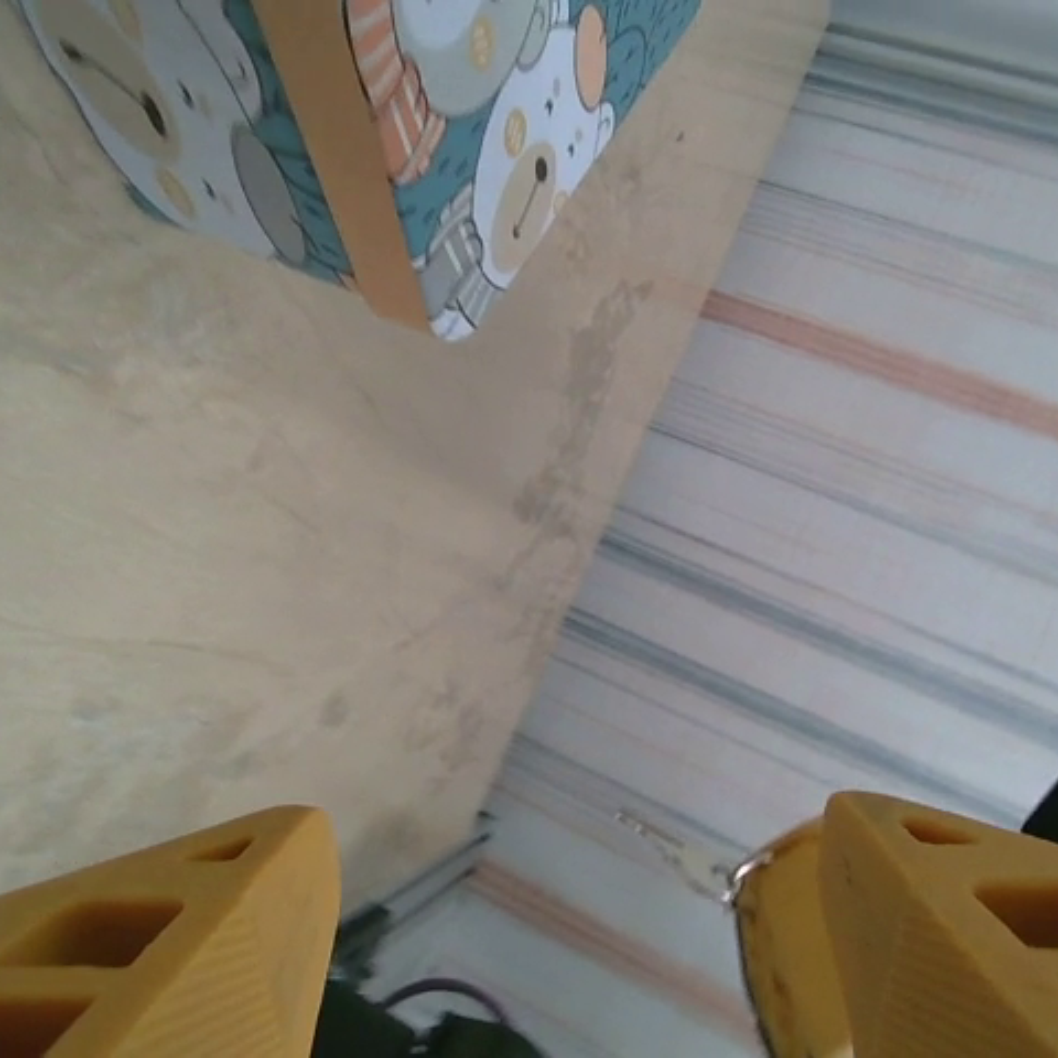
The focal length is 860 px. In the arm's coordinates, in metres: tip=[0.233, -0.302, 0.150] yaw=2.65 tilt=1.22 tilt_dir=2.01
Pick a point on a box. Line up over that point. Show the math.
Box: pixel (391, 148)
Spot straight below the gripper: left of the image
Gap right in the image: about 0.068 m
Gap up in the image: about 0.022 m
Image right, in the arm's axes = (cos(yaw), sin(yaw)) = (cos(2.65), sin(2.65)) = (-0.882, 0.472)
Image up, in the arm's axes = (-sin(yaw), cos(yaw)) = (-0.472, -0.882)
Move = gap right * image right + gap up * image up = 0.068 * (-0.882, 0.472) + 0.022 * (-0.472, -0.882) = (-0.070, 0.013) m
Target = tip + move = (0.233, -0.302) + (-0.070, 0.013) = (0.163, -0.289) m
Distance to move = sqrt((-0.070)^2 + 0.013^2) = 0.071 m
Lined up to begin with (within 0.02 m)? 0.071 >= 0.02, so no
